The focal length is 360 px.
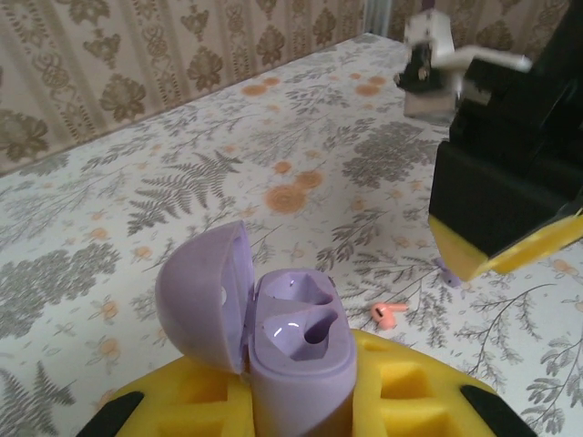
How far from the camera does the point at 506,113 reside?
13.9cm

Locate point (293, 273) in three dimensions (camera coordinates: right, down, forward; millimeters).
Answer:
(0, 14, 90)

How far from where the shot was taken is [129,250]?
340 mm

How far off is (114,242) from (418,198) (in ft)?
1.041

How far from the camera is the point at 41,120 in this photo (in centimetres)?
46.2

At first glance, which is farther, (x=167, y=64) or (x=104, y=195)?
(x=167, y=64)

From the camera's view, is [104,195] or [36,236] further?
[104,195]

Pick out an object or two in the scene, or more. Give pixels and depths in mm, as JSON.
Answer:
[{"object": "lilac plastic earbud case", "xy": [291, 342], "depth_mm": 71}]

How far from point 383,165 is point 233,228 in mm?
372

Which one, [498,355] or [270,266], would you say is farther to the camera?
[270,266]

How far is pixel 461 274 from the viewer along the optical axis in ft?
0.593

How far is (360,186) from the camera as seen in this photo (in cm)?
39.9

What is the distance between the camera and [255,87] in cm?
57.9

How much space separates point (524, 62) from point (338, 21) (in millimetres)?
667

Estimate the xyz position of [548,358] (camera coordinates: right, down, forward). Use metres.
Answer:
(0.187, 0.103, 0.258)

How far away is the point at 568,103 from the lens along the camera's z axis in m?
0.128

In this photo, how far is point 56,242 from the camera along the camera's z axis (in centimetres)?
35.0

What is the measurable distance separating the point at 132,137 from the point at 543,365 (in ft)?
1.682
